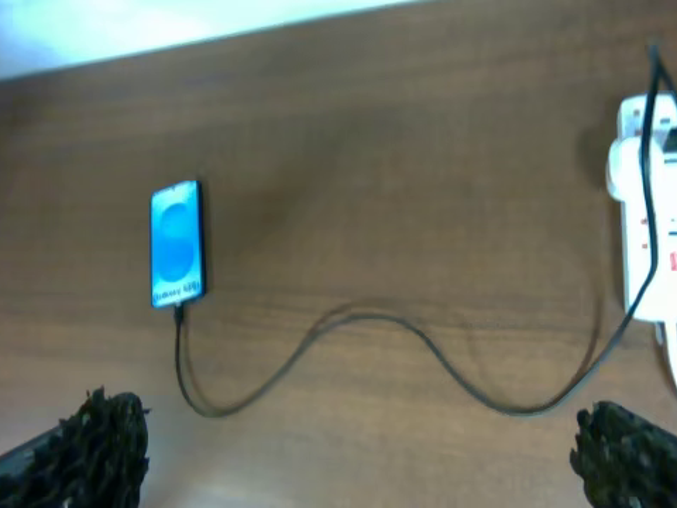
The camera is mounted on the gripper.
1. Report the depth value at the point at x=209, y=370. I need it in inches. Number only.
21
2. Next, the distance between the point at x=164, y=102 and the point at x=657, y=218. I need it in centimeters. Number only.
64
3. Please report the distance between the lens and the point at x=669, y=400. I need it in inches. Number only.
14
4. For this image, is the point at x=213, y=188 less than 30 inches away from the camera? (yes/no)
Yes.
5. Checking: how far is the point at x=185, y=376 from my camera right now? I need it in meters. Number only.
0.53
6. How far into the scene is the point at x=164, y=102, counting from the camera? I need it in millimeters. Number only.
685
